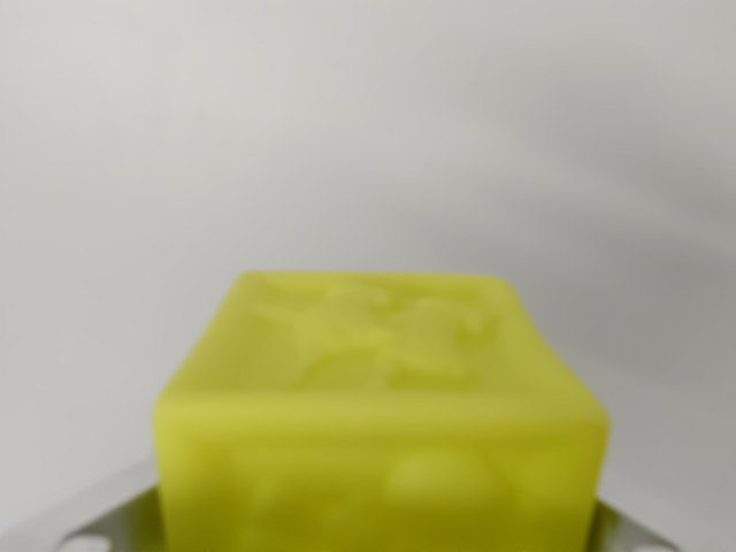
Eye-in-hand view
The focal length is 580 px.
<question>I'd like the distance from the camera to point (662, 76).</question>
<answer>Approximately 33 cm.</answer>
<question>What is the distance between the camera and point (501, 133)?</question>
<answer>35 cm, roughly.</answer>
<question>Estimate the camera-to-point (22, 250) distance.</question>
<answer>Maybe 38 cm.</answer>
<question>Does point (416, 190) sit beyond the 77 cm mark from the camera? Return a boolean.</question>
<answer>false</answer>
